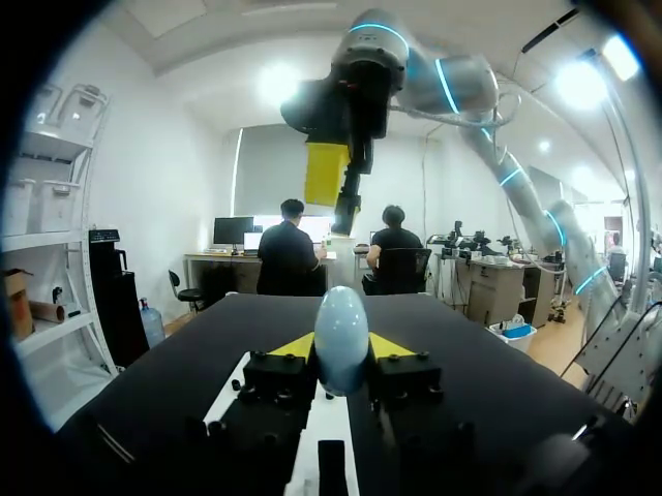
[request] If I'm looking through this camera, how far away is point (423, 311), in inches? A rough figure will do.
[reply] Roughly 21 in from the viewpoint.
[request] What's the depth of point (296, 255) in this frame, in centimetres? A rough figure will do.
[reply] It's roughly 172 cm from the lens.
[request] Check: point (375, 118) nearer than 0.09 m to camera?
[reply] no
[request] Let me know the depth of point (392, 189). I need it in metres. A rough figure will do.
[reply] Estimated at 2.78 m.
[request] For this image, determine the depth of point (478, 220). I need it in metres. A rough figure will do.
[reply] About 2.81 m from the camera.
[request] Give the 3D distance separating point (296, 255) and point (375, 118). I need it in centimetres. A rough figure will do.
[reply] It's about 160 cm.
